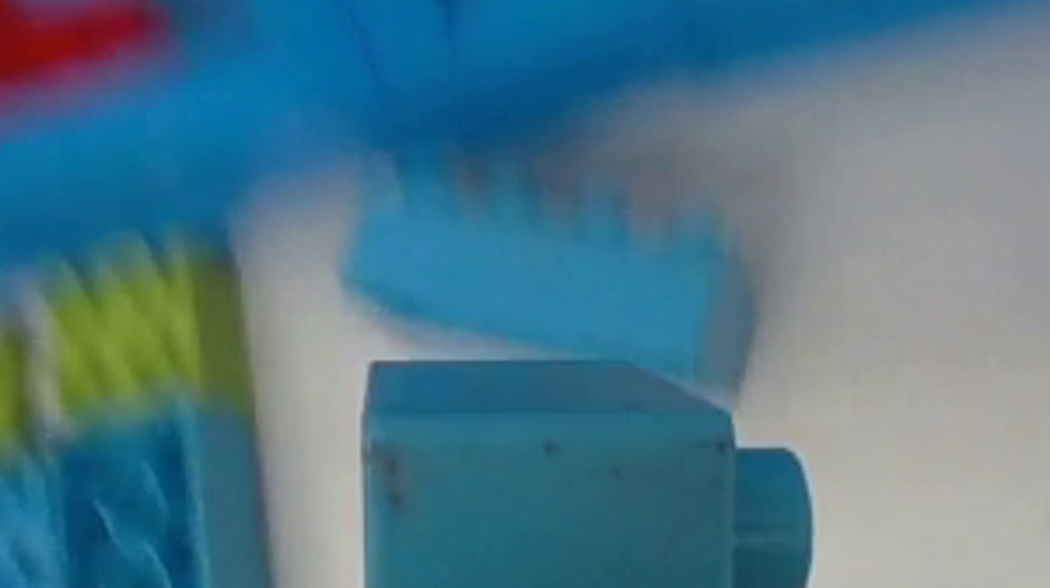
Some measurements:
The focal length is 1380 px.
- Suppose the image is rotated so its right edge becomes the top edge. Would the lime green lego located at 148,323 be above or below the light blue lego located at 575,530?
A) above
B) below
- B
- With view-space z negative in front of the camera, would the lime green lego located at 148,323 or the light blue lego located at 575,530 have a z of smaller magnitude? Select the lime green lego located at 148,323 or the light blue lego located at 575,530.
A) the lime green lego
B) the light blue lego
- B
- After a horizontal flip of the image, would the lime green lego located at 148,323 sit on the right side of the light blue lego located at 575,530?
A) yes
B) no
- A
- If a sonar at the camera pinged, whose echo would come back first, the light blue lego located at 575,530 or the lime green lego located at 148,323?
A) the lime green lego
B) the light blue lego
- B
